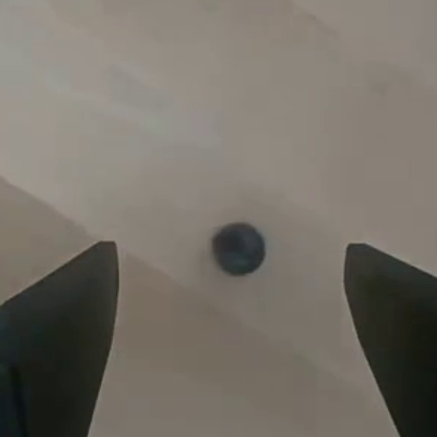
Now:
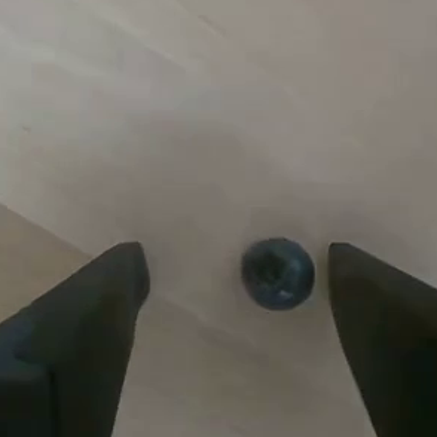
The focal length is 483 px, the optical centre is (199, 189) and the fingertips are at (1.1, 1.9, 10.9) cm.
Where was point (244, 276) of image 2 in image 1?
[213, 249]
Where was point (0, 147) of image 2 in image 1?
[42, 161]
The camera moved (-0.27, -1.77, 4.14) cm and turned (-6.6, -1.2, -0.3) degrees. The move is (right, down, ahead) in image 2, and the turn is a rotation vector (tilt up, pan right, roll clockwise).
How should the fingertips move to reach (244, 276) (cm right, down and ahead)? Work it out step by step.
In image 1: (213, 249)
Lens distortion: small
With the camera's turn undone = (213, 249) rotated by (6.6, 1.2, 0.3) degrees = (223, 193)
Shift in y = 193 − 276 = -83 px
Pixels from centre = 193 − 189 = 4 px
Depth = (focal length × move down − pixels from centre × move ahead) ÷ shift = (483 × (-1.77) − 4 × 4.14) ÷ (-83) = (-854.91 − 16.56) ÷ (-83) = -871.47 ÷ (-83) = 10.5 cm
Right of the camera = (x − centre x) × depth ÷ focal length = (244 − 199) × 10.5 ÷ 483 = 1.0 cm
Down from the camera = (y − centre y) × depth ÷ focal length = (276 − 189) × 10.5 ÷ 483 = 1.9 cm
Offset = (right, down, depth) − fingertips = (1.0, 1.9, 10.5) − (1.1, 1.9, 10.9) = (-0.1, 0.0, -0.4) cm
Between the fingers? yes
